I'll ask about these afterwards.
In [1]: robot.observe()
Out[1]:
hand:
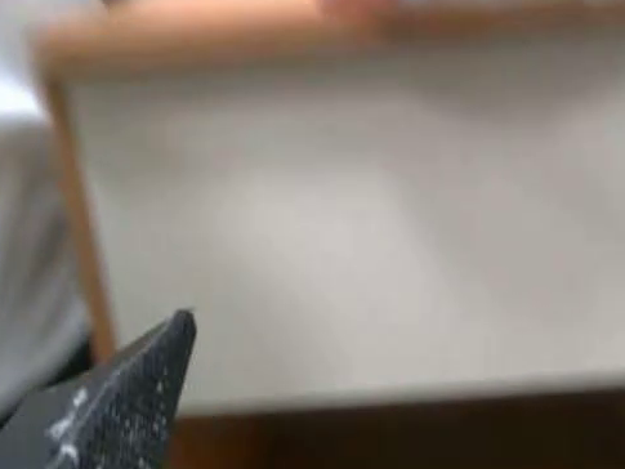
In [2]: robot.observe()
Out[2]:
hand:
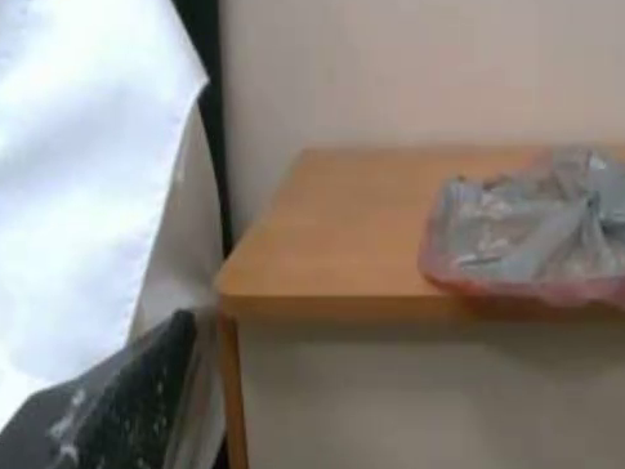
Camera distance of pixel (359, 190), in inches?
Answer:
22.5 inches.
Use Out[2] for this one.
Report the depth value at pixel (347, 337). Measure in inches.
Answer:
16.6 inches.
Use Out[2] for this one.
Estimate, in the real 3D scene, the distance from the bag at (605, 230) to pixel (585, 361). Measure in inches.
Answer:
3.1 inches.
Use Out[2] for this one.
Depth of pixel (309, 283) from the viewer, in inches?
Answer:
16.3 inches.
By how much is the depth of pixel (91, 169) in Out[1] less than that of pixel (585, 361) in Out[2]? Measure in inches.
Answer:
2.3 inches.
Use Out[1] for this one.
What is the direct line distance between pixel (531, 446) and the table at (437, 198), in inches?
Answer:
15.1 inches.
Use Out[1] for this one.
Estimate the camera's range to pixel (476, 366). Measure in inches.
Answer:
13.6 inches.
